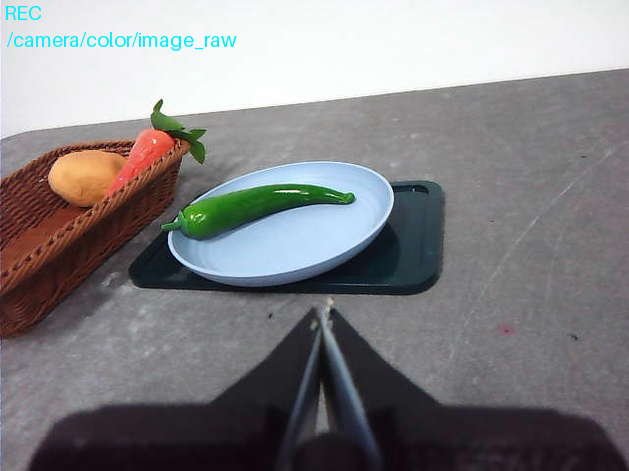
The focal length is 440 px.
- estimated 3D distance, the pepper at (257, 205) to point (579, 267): 26.7 cm
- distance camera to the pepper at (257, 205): 41.8 cm
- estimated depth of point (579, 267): 30.6 cm
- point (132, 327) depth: 33.6 cm
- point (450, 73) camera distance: 66.9 cm
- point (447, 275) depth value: 32.4 cm
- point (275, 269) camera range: 35.8 cm
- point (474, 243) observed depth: 34.9 cm
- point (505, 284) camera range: 30.5 cm
